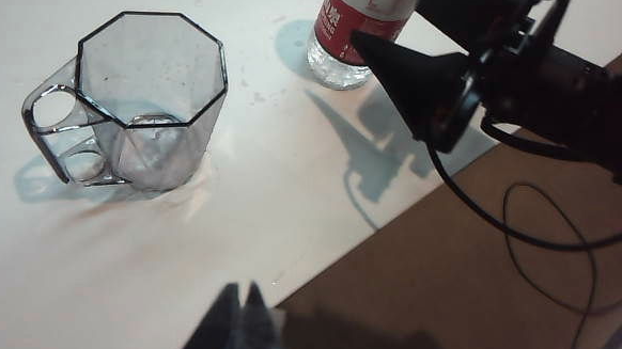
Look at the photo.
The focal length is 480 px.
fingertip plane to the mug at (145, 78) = 23.6 cm
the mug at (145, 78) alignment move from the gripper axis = 9.1 cm left; 6.4 cm down
